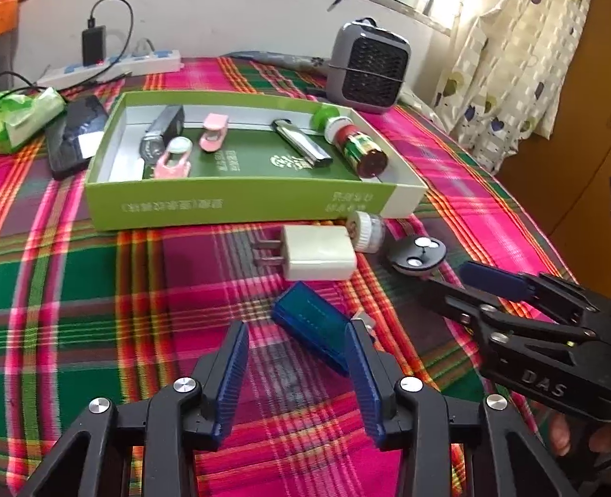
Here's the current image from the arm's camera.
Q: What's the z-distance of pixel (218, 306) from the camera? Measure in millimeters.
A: 146
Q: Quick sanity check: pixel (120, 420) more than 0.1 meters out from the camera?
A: no
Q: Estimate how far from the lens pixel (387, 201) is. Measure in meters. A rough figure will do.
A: 0.21
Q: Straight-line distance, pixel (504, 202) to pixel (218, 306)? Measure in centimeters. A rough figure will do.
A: 38
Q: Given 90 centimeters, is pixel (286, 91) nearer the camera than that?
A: yes
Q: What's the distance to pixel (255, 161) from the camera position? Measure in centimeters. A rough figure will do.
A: 23
